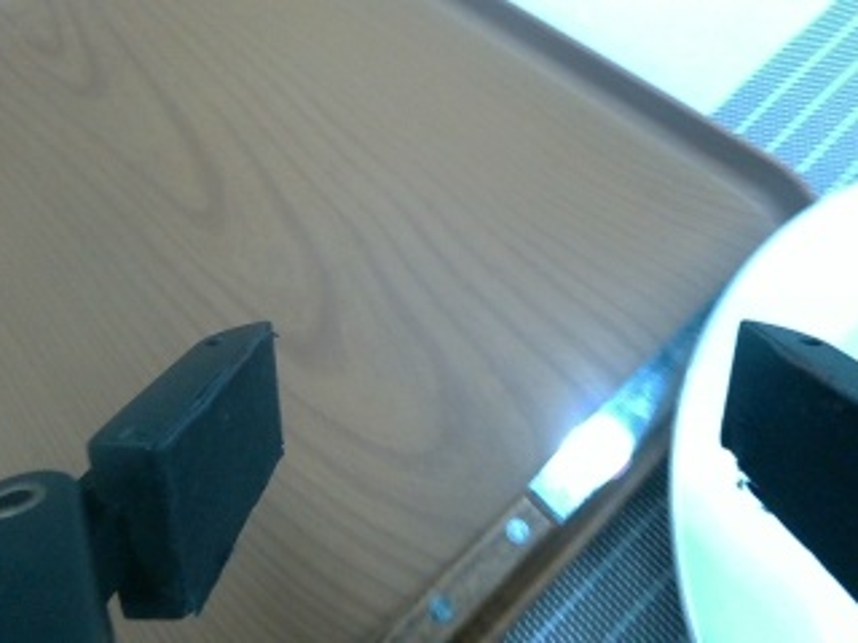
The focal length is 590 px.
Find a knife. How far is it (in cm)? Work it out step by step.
Location: (607, 440)
Edge pixels: (539, 468), (578, 509)
Apparent span = √((578 - 539)² + (509 - 468)²) = 57 px
Physical span ≈ 1.5 cm
Depth = focal length · physical span / apparent span = 590 · 1.5 / 57 = 15.5 cm
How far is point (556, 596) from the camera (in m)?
0.157
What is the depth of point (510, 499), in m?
0.166
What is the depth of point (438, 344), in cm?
18.7
